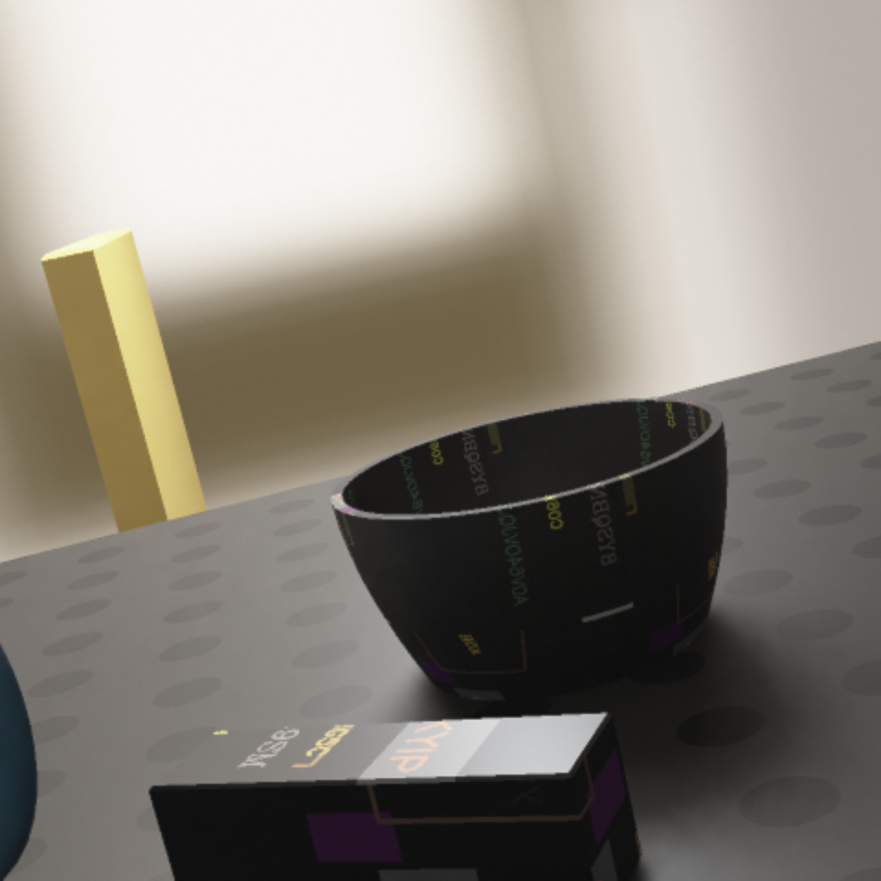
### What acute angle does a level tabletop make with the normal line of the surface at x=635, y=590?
approximately 16°

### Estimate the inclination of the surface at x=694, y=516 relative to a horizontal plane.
approximately 79°

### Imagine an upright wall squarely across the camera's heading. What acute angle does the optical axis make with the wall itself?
approximately 78°

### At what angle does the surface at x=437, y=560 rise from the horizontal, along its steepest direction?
approximately 82°

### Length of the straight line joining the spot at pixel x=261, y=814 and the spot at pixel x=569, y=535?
approximately 112mm

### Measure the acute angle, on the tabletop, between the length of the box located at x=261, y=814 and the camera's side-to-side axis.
approximately 24°

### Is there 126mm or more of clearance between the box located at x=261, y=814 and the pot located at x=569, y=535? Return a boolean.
false

